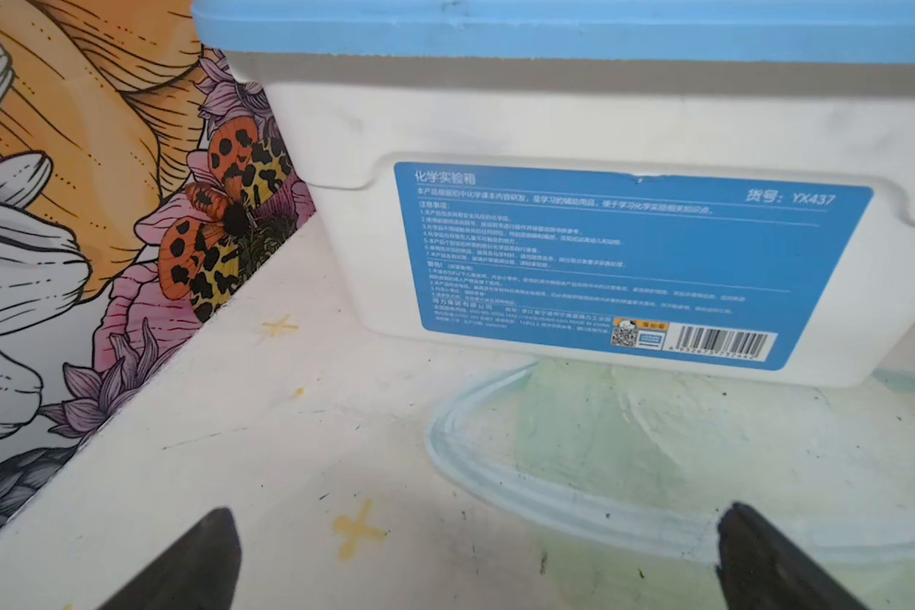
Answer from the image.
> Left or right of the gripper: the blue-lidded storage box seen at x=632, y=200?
right
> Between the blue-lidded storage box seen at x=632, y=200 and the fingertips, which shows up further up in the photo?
the blue-lidded storage box seen at x=632, y=200
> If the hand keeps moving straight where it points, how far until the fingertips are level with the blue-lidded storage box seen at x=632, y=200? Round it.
about 0.11 m
